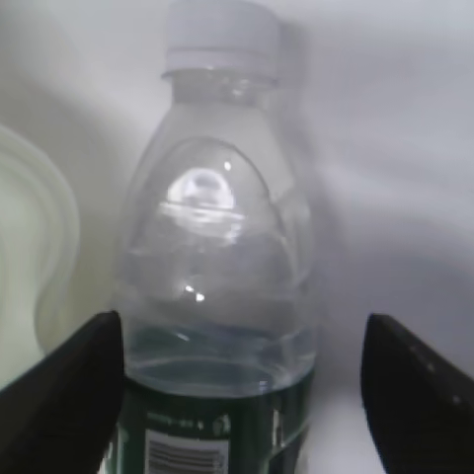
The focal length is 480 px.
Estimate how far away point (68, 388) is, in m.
0.087
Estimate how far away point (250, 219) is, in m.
0.154
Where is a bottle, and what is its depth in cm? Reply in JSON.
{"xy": [214, 262], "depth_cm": 15.3}
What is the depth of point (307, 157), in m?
0.159
